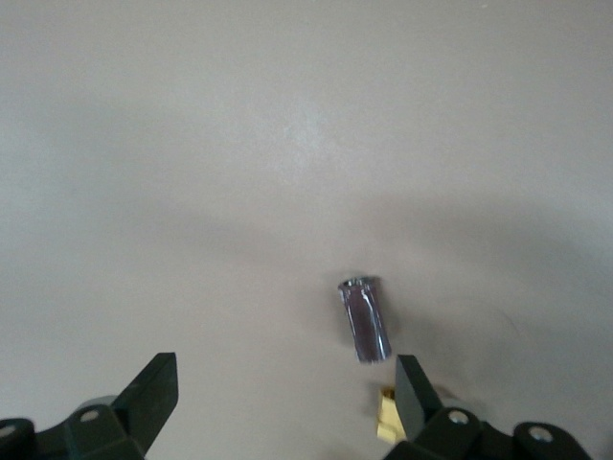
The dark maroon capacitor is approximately 0.9 inches in width.
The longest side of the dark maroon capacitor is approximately 2.5 inches.
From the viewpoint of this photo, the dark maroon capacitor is 10.9 inches away.
